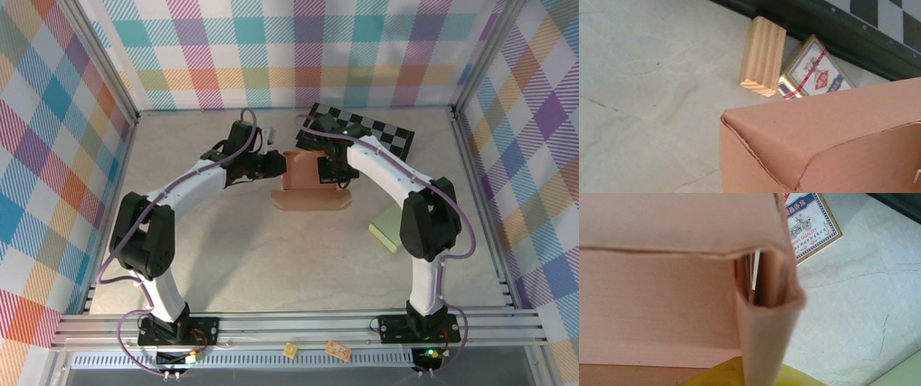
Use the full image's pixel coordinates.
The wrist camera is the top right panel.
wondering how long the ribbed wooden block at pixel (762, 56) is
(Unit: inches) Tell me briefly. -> About 2.5 inches, I think.
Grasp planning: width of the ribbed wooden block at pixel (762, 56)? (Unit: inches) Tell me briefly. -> About 1.3 inches, judging by the image.
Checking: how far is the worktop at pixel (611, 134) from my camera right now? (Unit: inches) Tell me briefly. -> 7.9 inches from the camera.
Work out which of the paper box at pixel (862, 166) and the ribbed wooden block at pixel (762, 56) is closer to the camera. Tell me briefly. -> I'd say the paper box.
